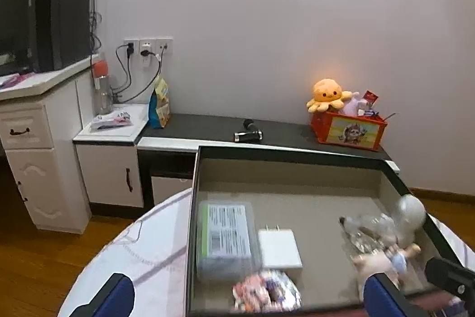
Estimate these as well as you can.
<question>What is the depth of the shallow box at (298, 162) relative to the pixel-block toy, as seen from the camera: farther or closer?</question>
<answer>Farther</answer>
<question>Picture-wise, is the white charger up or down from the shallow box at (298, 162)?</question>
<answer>Down</answer>
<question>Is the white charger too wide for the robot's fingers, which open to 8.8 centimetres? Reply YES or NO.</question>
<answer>NO</answer>
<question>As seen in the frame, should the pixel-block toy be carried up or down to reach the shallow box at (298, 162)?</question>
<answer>Up</answer>
